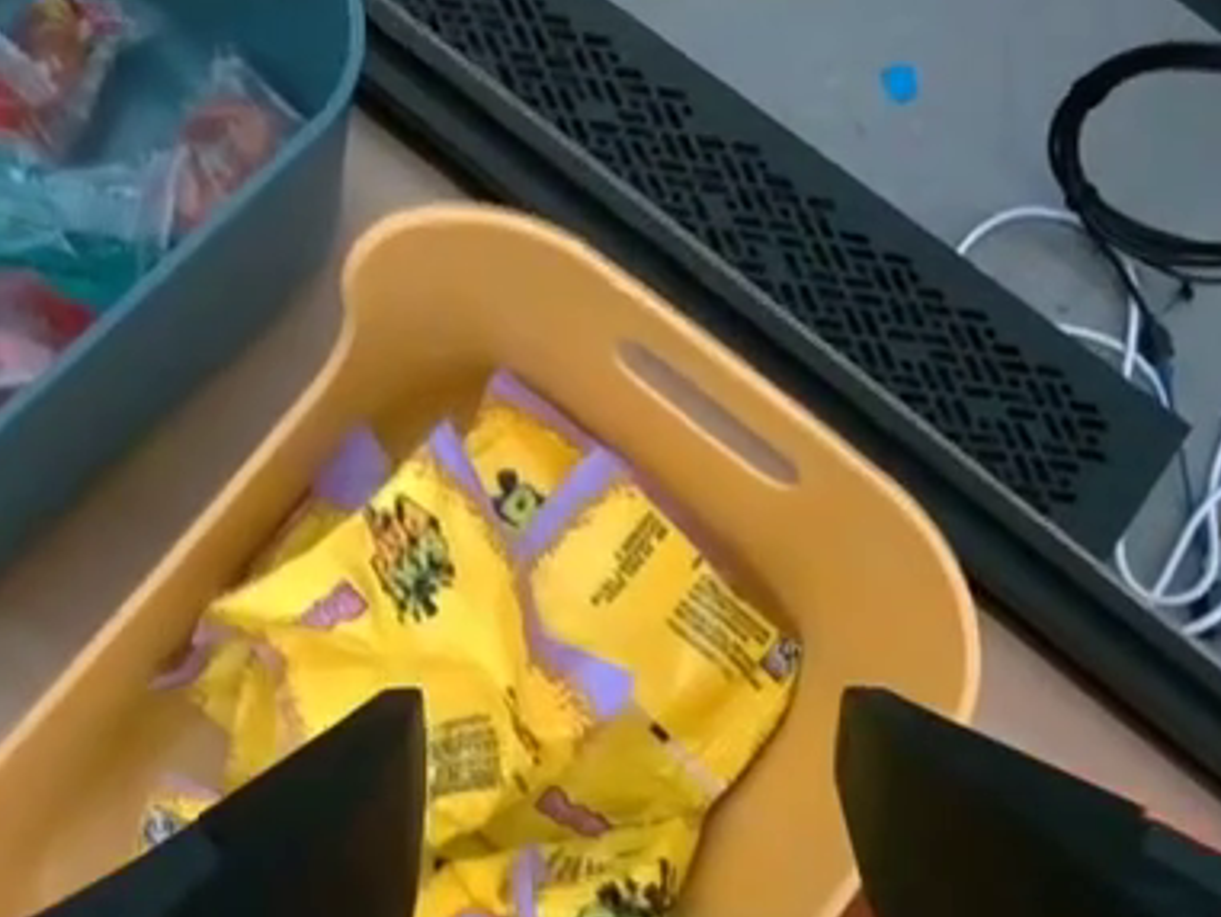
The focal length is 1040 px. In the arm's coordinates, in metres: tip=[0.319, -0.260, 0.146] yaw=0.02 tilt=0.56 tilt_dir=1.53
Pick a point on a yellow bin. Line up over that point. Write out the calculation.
Yellow bin: at (854, 553)
Where the gripper would land: (573, 731)
Gap right in the picture ≈ 0.054 m
Gap up in the picture ≈ 0.034 m
Picture right, in the arm's axes = (cos(yaw), sin(yaw)) = (cos(0.02), sin(0.02)) = (1.000, 0.020)
Picture up, in the arm's axes = (-sin(yaw), cos(yaw)) = (-0.020, 1.000)
Move = gap right · picture right + gap up · picture up = 0.054 · (1.000, 0.020) + 0.034 · (-0.020, 1.000) = (0.053, 0.035) m
Target = tip + move = (0.319, -0.260) + (0.053, 0.035) = (0.372, -0.225) m
Length of the move = √(0.053² + 0.035²) = 0.064 m
Already lined up (within 0.02 m)? 0.064 ≥ 0.02, so no
